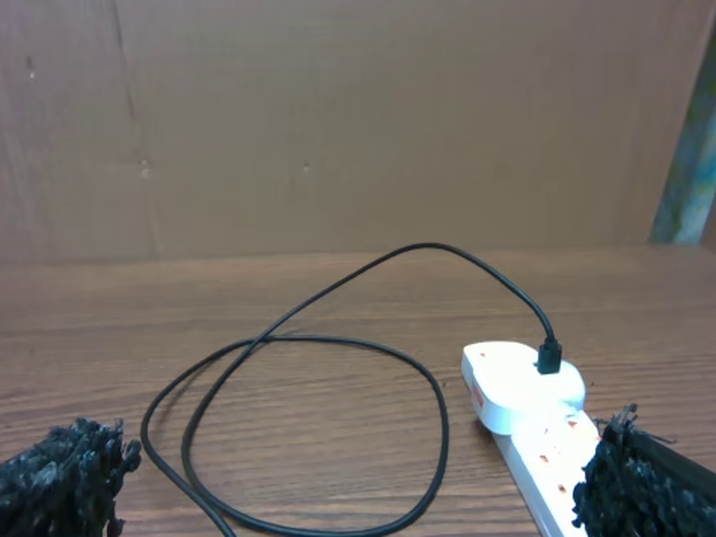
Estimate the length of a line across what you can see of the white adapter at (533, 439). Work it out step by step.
Actual span ~ 6.1 cm
Opposite edges: (503, 455), (585, 414)
Span in pixels = sqrt((585 - 503)**2 + (455 - 414)**2) = 92 px
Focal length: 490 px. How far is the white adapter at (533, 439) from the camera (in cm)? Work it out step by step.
Depth = focal length * actual span / span in pixels = 490 * 6.1 / 92 = 32.5 cm
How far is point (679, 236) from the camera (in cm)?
68.4
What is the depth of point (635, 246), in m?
0.665
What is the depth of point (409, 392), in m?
0.391
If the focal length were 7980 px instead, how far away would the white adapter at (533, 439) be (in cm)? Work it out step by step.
Depth = focal length * actual span / span in pixels = 7980 * 6.1 / 92 = 529.1 cm
